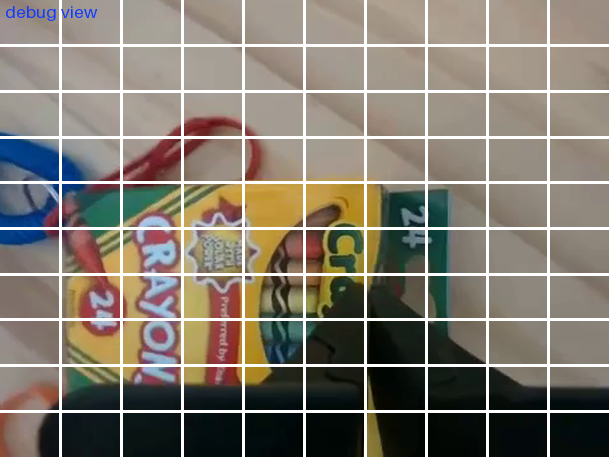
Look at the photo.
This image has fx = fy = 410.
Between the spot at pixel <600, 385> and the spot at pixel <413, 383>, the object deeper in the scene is the spot at pixel <600, 385>.
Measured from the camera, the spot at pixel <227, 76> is 14.4 centimeters away.
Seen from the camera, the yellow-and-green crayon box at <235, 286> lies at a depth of 11.4 centimeters.
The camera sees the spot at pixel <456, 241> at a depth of 12.2 centimeters.
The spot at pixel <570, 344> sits 11.2 centimeters from the camera.
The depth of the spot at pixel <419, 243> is 12.0 centimeters.
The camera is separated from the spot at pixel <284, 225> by 11.2 centimeters.
